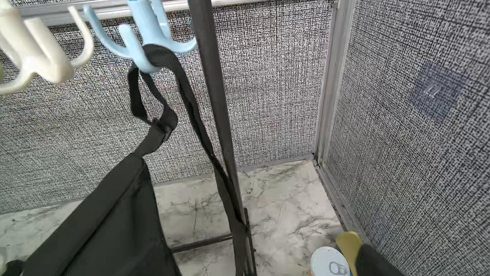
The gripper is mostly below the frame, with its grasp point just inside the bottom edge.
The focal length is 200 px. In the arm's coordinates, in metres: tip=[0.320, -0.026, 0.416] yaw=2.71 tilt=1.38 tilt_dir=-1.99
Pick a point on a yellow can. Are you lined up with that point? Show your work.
Yellow can: at (330, 272)
Where the gripper would land if it went straight down: below the picture
Error right in the picture: about 0.109 m
Error up in the picture: about 0.127 m
Picture right, in the arm's axes = (cos(yaw), sin(yaw)) = (cos(2.71), sin(2.71)) = (-0.908, 0.418)
Picture up, in the arm's axes = (-sin(yaw), cos(yaw)) = (-0.418, -0.908)
Move = error right * picture right + error up * picture up = 0.109 * (-0.908, 0.418) + 0.127 * (-0.418, -0.908) = (-0.152, -0.070) m
Target = tip + move = (0.320, -0.026) + (-0.152, -0.070) = (0.168, -0.096) m
Length of the move = sqrt((-0.152)^2 + (-0.070)^2) = 0.167 m
Lined up (within 0.02 m)? 0.167 >= 0.02, so no
